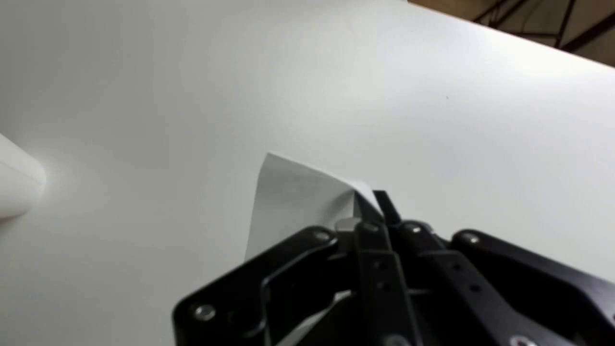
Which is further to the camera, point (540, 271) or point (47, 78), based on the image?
point (47, 78)

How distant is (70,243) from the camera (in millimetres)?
310

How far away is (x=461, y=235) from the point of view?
0.123 meters

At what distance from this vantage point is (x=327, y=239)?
0.388 feet

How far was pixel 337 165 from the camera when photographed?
37.5cm

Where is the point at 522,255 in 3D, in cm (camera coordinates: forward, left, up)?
(11.1, -6.7, -2.5)

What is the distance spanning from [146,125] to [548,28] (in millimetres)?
1860

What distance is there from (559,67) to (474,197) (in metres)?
0.231

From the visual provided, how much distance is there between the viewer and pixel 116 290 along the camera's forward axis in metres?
0.309

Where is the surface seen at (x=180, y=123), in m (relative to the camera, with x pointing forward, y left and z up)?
(0.352, 0.128, 0.051)

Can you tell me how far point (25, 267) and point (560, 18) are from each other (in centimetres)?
203.9

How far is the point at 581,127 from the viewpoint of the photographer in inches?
17.80

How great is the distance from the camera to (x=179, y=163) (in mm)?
343

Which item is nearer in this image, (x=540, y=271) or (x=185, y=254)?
(x=540, y=271)

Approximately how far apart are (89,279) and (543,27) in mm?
1952

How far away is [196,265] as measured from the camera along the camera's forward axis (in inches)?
12.84

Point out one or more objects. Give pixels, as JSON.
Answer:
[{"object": "tissue", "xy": [298, 202]}]

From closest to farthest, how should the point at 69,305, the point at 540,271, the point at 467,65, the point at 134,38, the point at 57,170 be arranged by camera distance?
the point at 540,271, the point at 69,305, the point at 57,170, the point at 134,38, the point at 467,65
